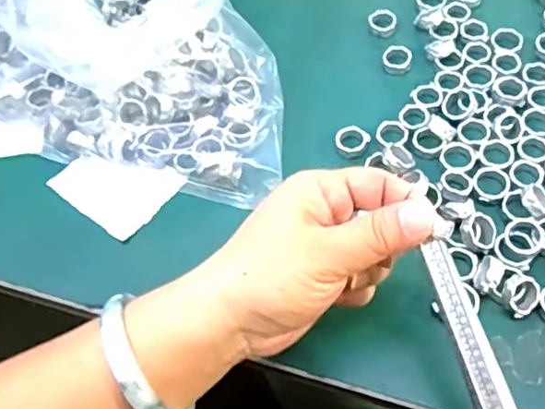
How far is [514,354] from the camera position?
305 mm

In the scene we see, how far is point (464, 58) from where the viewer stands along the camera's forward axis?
0.406m

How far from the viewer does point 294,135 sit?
38.7cm

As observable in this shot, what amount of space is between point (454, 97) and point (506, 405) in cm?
21.1

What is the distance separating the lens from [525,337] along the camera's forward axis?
309mm

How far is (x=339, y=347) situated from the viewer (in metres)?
0.332

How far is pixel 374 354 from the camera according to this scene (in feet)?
1.095

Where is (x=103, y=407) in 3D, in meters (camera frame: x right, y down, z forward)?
(-0.073, 0.089, 0.280)

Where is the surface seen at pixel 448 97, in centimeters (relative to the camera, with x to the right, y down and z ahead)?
(11.8, -7.1, 38.8)

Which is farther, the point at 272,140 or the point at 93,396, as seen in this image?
the point at 272,140

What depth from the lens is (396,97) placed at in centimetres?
40.5

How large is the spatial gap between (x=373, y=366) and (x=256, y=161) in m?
0.141

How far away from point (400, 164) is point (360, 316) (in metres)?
0.096

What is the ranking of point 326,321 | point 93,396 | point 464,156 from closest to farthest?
point 93,396 < point 326,321 < point 464,156

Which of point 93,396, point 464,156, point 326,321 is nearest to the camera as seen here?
point 93,396

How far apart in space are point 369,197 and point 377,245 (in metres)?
0.037

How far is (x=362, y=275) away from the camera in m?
0.287

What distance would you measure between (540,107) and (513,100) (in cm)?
1.9

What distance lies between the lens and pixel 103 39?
0.383 metres

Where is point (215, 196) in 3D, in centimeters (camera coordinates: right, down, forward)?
(-3.5, -0.5, 39.2)

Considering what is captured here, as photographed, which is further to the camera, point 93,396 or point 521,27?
point 521,27

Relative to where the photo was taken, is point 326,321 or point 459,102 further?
point 459,102

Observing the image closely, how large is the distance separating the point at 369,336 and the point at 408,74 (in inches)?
7.41
